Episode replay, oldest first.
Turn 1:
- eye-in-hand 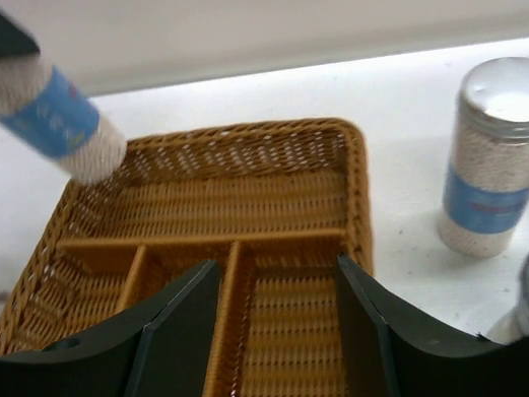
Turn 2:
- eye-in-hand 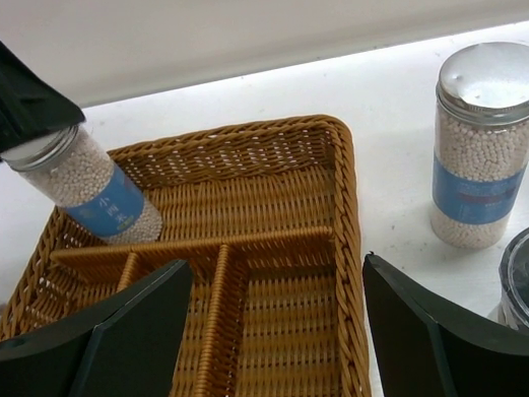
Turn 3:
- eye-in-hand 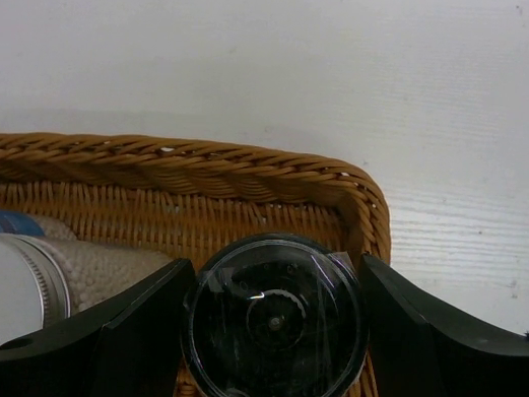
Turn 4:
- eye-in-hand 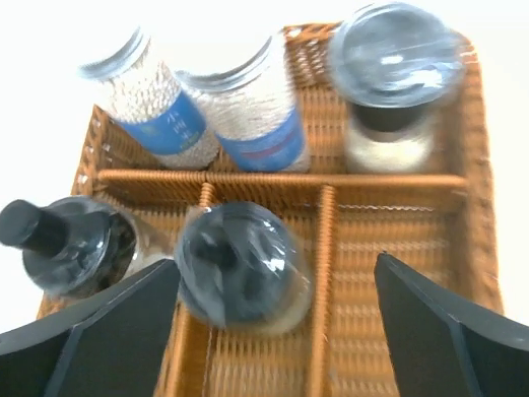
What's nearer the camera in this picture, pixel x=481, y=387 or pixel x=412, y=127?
pixel x=481, y=387

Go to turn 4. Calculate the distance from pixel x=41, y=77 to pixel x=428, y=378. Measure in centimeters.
about 47.6 cm

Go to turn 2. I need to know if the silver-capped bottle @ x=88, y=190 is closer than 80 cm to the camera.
yep

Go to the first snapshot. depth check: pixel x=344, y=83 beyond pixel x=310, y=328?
yep

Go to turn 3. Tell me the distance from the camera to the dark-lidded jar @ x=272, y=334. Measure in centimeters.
about 12.5 cm

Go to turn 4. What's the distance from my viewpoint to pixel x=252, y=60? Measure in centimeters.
about 18.9 cm

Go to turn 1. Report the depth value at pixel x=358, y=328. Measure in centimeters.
about 9.1 cm

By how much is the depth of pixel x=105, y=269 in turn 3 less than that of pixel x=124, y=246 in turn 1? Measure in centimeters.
16.9 cm

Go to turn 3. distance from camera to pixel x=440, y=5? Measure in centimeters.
about 30.1 cm

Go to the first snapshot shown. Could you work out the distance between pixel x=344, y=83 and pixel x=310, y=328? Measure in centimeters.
about 31.3 cm

